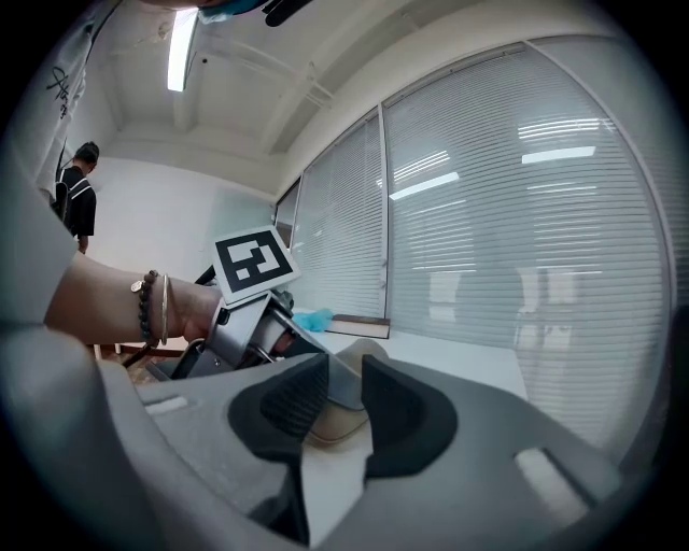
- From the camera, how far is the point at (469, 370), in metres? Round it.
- Approx. 0.26 metres.
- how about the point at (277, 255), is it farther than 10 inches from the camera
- Nope.
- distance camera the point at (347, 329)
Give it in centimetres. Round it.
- Approx. 54 centimetres.
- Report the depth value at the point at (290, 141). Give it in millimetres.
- Approx. 2350 millimetres.
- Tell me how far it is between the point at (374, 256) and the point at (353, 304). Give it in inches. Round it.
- Approx. 11 inches.
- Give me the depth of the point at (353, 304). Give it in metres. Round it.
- Approx. 0.86 metres.
